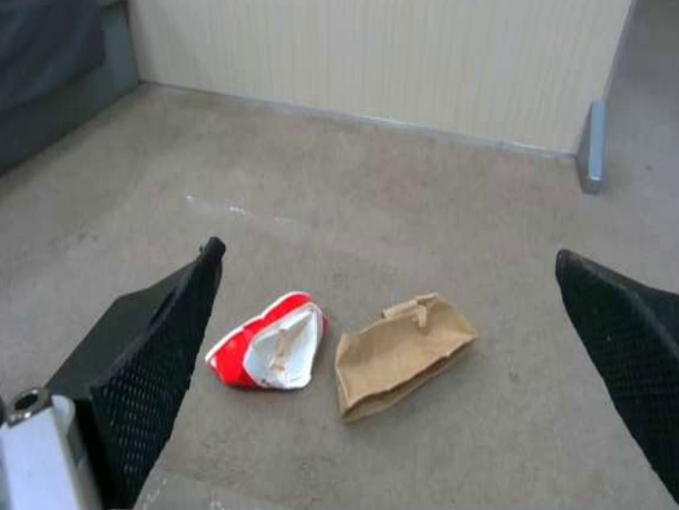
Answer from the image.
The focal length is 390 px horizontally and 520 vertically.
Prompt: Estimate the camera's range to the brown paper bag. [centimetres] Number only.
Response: 51.8

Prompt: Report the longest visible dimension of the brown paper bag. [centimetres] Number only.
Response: 19.2

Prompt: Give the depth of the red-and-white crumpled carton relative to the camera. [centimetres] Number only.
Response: 49.8

